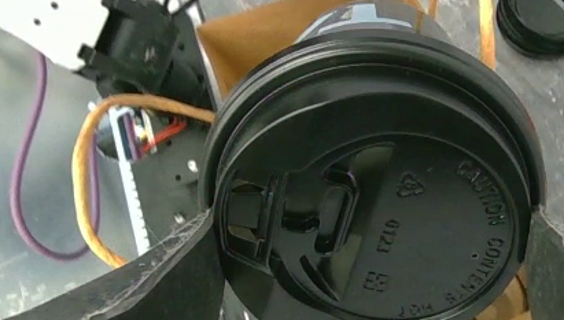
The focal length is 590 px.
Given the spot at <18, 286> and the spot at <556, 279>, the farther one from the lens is the spot at <18, 286>.
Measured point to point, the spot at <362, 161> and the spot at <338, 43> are 27 mm apart.
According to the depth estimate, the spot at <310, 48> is 135 mm from the camera.
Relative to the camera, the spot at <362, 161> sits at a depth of 137 mm.
